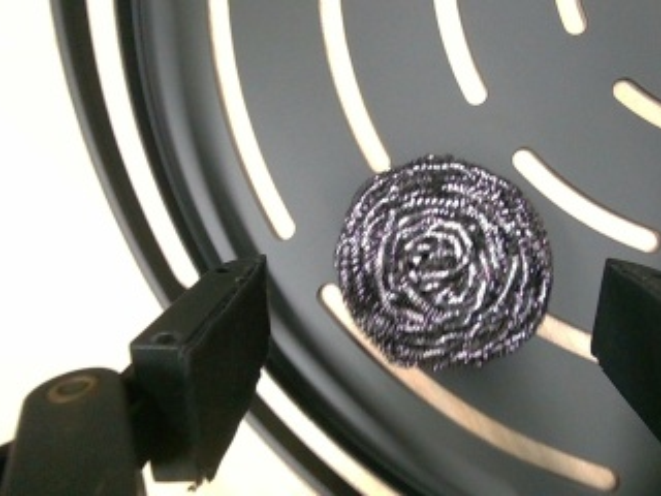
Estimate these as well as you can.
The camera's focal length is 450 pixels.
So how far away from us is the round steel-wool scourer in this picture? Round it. About 5 inches.
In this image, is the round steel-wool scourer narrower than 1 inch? No.
